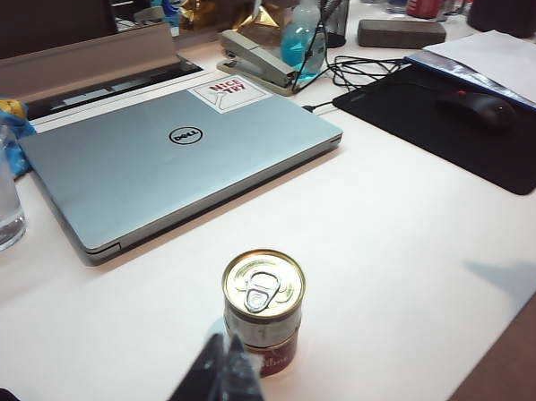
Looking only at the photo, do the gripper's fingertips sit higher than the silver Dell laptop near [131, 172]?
no

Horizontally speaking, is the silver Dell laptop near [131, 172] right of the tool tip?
no

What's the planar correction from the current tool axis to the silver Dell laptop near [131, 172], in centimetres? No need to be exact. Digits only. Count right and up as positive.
[-13, -11]

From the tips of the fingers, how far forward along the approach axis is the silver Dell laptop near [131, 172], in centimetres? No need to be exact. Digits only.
31

